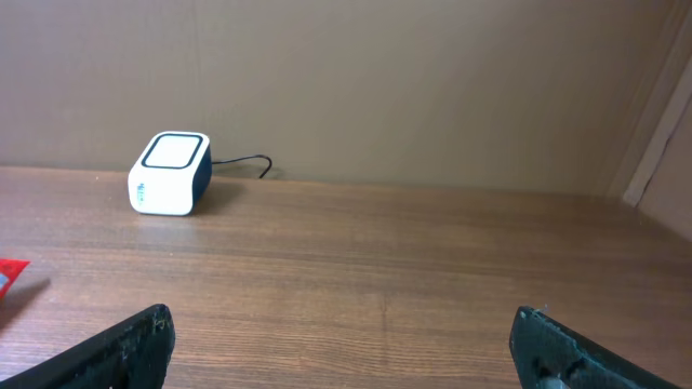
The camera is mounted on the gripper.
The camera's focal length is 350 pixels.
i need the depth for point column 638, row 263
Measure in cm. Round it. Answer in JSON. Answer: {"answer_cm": 46}
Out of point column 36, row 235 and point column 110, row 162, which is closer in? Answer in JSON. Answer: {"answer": "point column 36, row 235"}
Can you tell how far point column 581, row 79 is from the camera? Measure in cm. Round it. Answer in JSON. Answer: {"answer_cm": 56}
